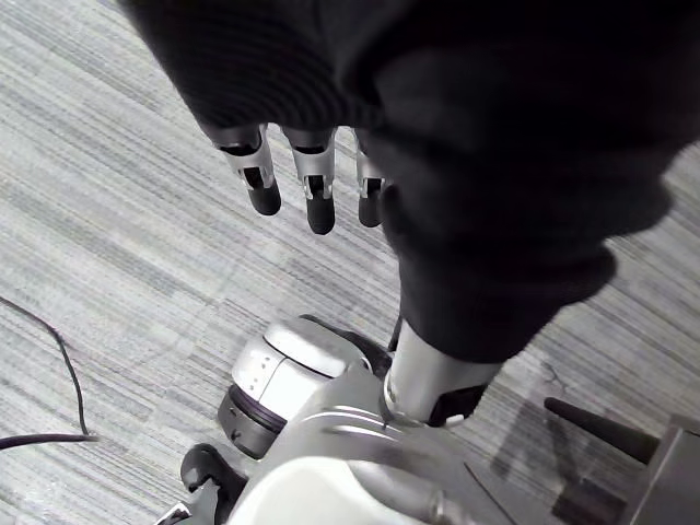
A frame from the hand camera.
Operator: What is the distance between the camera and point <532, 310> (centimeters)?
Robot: Maybe 6.2cm.
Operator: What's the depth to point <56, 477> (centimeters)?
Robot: Somewhere near 54.2cm.
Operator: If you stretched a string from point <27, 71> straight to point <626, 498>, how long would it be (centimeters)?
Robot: The distance is about 132.2cm.
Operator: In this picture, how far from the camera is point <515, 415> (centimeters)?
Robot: The depth is 61.6cm.
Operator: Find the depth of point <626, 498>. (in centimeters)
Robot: Depth: 63.0cm.
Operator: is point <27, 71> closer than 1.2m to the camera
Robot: yes
